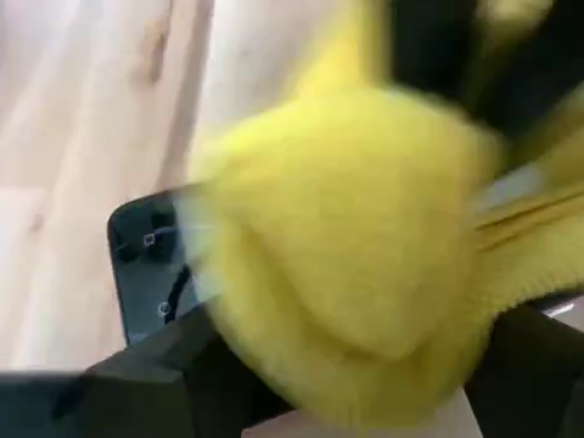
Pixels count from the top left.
When the spot at pixel 97,275 and the spot at pixel 498,271 are compared by camera distance, the farther is the spot at pixel 97,275.
From the viewpoint, the spot at pixel 194,285 is farther than the spot at pixel 419,287 by approximately 3.9 cm.
The spot at pixel 417,259 sits 6.9 cm from the camera.
